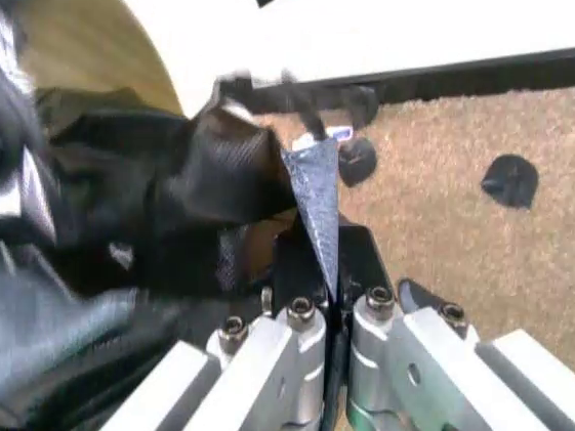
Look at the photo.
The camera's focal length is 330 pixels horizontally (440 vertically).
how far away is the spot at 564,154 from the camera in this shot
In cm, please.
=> 44.9
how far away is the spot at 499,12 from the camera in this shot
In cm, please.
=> 42.3
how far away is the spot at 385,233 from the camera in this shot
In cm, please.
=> 49.6
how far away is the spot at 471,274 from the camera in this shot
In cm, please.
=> 43.7
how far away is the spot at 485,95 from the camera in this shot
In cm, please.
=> 51.5
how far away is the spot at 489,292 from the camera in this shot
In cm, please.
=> 42.3
